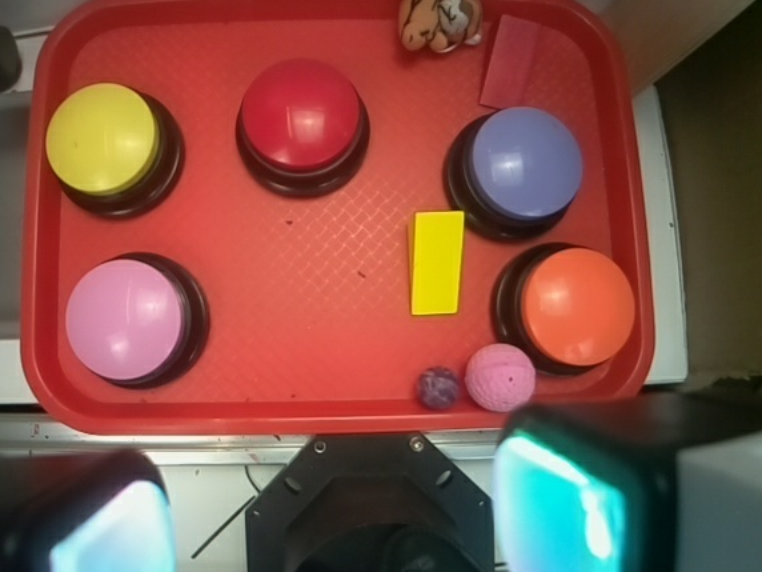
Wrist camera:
The distance from the camera to the small pink ball near x=500, y=379 is 10 in.
The straight-line distance between the purple marble near x=438, y=387 and the pink button near x=127, y=318 is 7 in.
From the lens, the pink button near x=127, y=318 is about 10 in away.
The purple marble near x=438, y=387 lies at roughly 10 in from the camera.
A grasp on the purple marble near x=438, y=387 requires a jaw opening of about 1 in.
